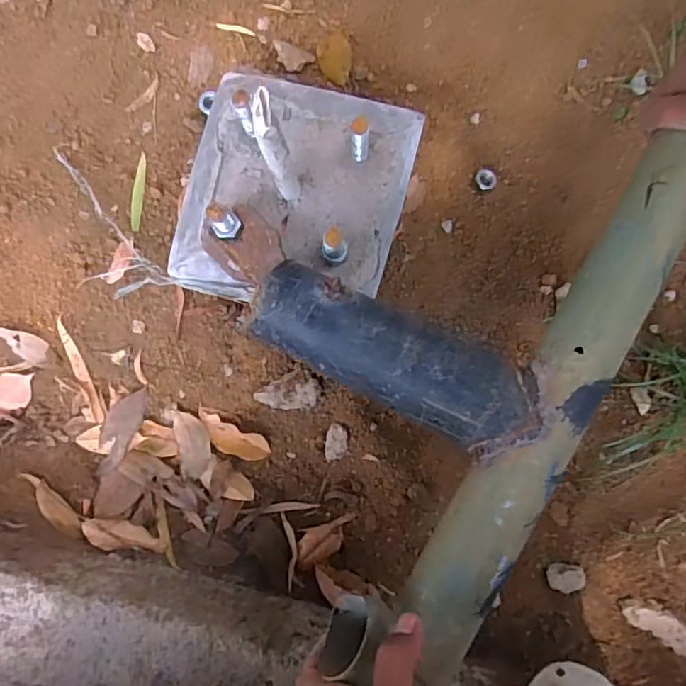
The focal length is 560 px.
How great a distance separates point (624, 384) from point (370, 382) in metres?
0.305

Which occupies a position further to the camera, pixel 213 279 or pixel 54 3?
pixel 54 3

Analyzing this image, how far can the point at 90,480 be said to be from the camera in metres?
0.573

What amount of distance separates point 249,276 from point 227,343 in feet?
0.379

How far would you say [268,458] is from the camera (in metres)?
0.586

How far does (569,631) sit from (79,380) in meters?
0.538

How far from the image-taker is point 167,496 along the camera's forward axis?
56.8 centimetres

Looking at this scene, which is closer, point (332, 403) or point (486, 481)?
point (486, 481)

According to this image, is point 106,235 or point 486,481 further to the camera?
point 106,235

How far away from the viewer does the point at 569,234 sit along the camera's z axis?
1.935ft

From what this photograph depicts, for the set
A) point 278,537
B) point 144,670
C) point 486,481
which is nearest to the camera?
point 486,481

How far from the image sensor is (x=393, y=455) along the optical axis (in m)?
0.570

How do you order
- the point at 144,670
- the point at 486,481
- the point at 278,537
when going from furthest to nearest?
the point at 278,537
the point at 144,670
the point at 486,481

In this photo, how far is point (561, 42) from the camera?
0.619 metres

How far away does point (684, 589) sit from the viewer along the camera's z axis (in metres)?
0.536

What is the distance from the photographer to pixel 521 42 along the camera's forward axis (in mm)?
619

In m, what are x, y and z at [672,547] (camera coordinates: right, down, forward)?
(0.316, 0.196, 0.540)

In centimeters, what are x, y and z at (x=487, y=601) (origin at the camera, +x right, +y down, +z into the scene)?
(9.3, 16.6, 36.2)

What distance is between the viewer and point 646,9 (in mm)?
620

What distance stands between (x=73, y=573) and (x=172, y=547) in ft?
0.313

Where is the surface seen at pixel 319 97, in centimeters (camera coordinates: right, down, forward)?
(-2.1, -22.8, 52.3)

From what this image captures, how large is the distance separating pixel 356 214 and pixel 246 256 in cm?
10.9

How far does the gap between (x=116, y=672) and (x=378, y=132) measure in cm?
51.5
